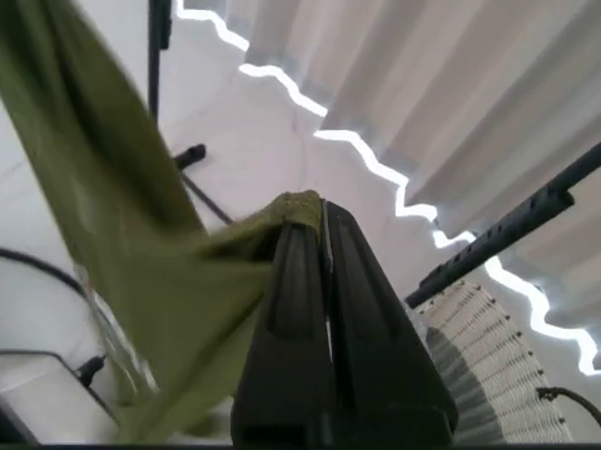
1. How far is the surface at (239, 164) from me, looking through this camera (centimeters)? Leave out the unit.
132.5
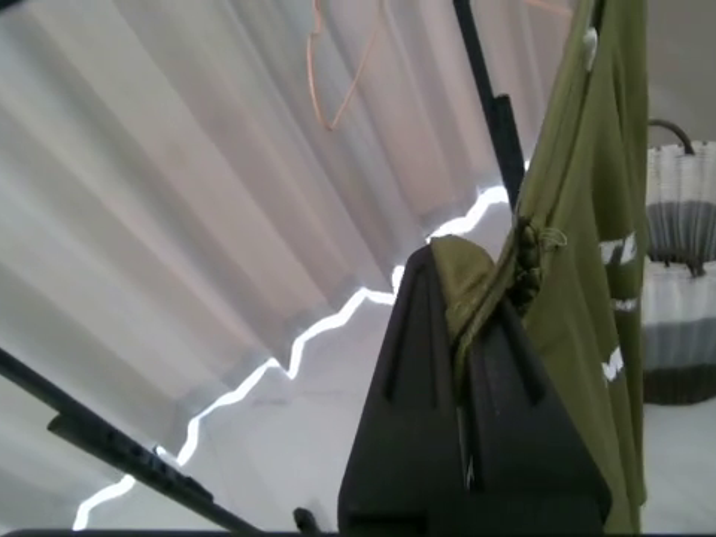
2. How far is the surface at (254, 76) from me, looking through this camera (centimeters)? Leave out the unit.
120.4
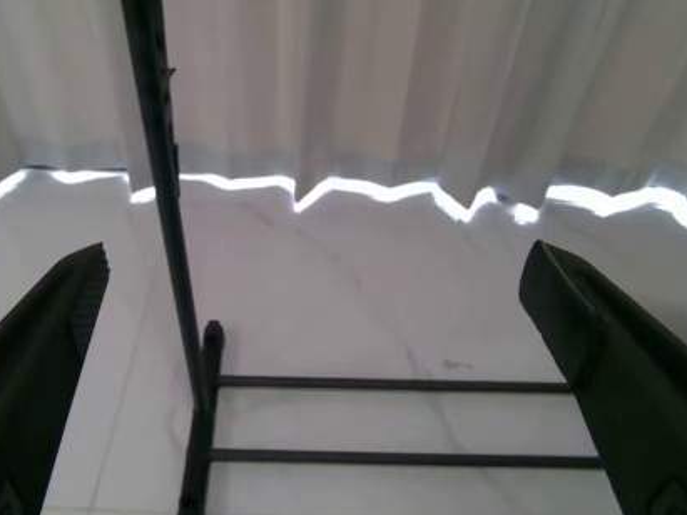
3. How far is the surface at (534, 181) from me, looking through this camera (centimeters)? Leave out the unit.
139.5
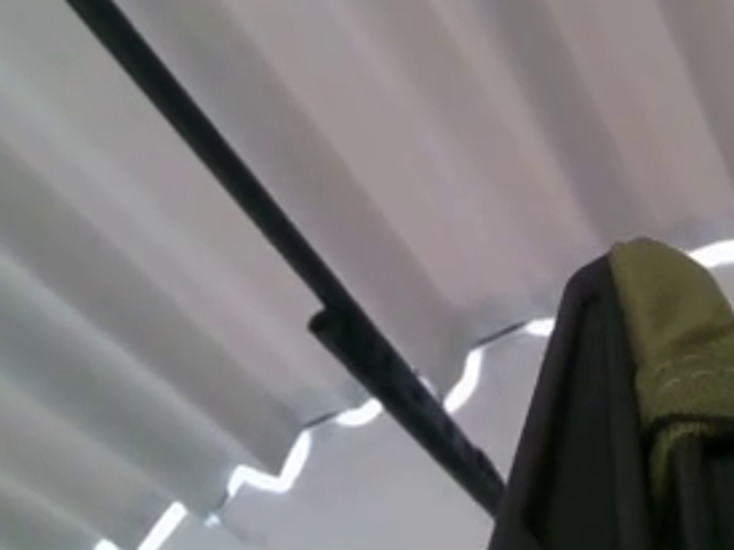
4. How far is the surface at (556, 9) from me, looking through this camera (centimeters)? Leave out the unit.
125.8
